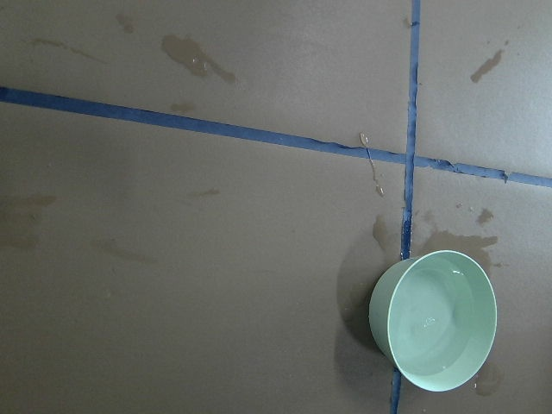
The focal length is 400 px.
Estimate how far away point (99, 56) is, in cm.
29.4
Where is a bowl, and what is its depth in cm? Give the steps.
Pixel: (432, 318)
Endpoints: (414, 257), (457, 385)
Size in pixels = √((457 − 414)² + (385 − 257)²) = 135 px
Real size ≈ 12.1 cm
Depth = focal length × real size ÷ size in pixels = 400 × 12.1 ÷ 135 = 35.9 cm
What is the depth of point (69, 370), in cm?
28.1
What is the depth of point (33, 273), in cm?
27.5
